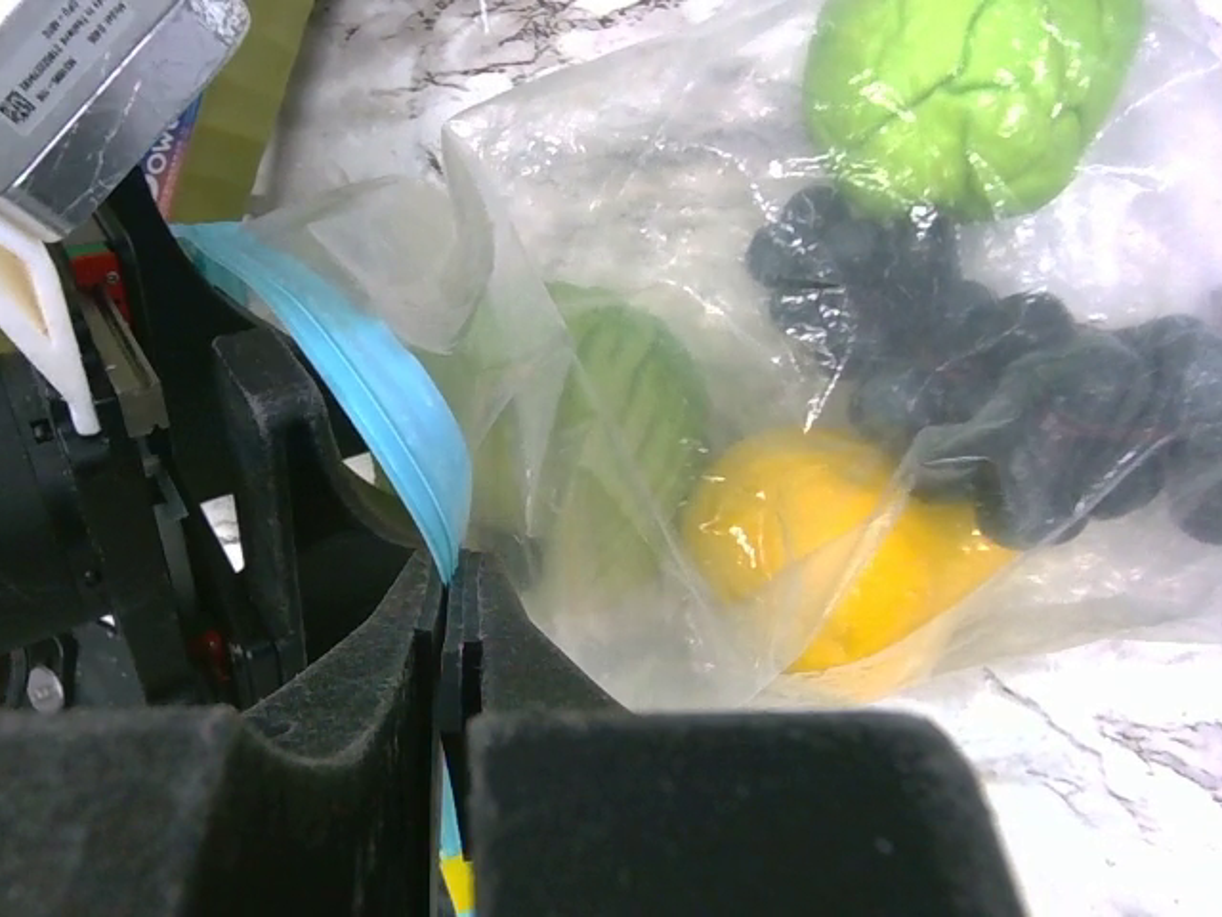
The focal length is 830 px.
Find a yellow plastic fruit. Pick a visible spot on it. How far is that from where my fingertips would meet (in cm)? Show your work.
Where the fingertips would meet: at (457, 566), depth ≈ 14.9 cm
Yellow plastic fruit: at (789, 497), depth ≈ 23.3 cm
Ahead = object depth - fingertip depth = 23.3 - 14.9 = 8.4 cm
Right of the fingertips ≈ 9.0 cm
Down from the fingertips ≈ -0.9 cm
Straight-line distance = √(ahead² + right² + down²) = √(8.4² + 9.0² + (-0.9)²) = 12.3 cm
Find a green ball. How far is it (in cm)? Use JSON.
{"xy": [957, 86], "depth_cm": 19.1}
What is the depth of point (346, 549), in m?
0.150
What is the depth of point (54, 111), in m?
0.106
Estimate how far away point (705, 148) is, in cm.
25.7
